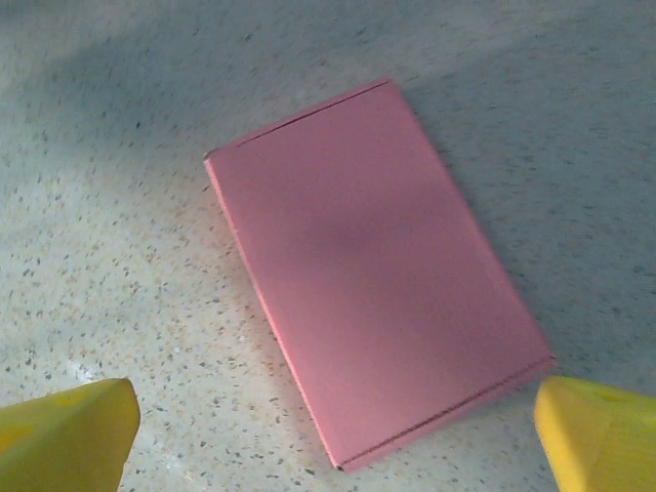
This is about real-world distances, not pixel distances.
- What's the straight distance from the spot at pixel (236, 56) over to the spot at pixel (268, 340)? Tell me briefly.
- Estimated: 8.3 inches.
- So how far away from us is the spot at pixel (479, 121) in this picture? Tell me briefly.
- Roughly 11.1 inches.
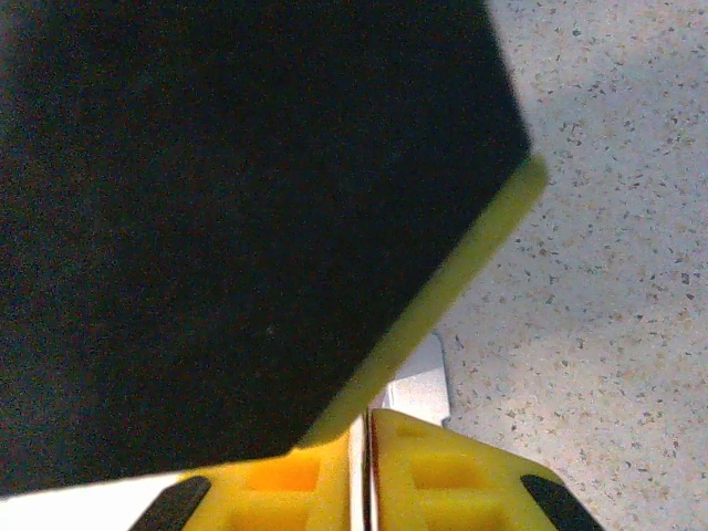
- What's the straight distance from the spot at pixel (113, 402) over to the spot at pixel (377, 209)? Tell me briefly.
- Estimated: 0.9 inches.
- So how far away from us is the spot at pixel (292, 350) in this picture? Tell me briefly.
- Roughly 1.4 inches.
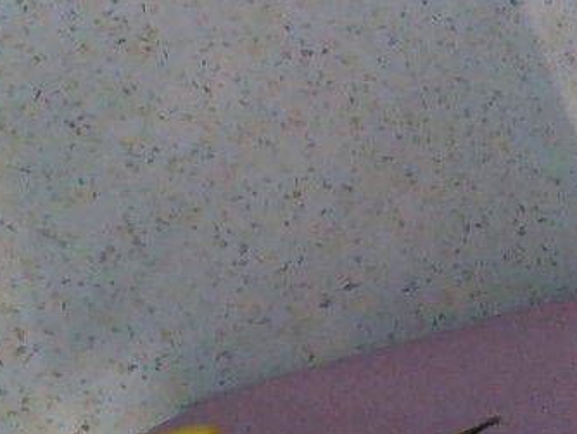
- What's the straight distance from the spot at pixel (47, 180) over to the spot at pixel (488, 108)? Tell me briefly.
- Estimated: 7.1 inches.
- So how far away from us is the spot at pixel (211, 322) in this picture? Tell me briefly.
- Roughly 8.8 inches.
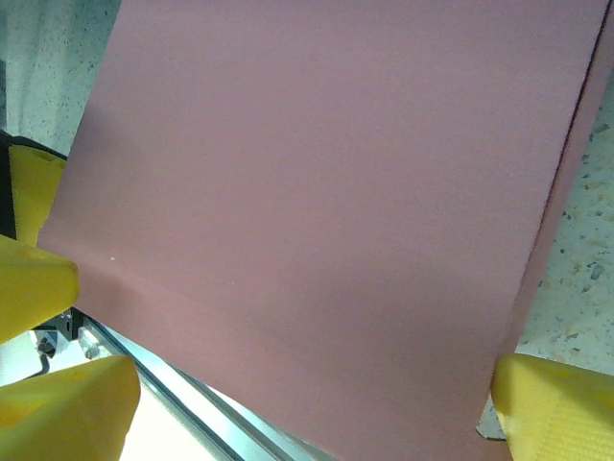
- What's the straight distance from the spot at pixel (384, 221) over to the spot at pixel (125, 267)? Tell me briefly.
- Estimated: 4.0 inches.
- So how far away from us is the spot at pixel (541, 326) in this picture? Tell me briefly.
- Roughly 5.3 inches.
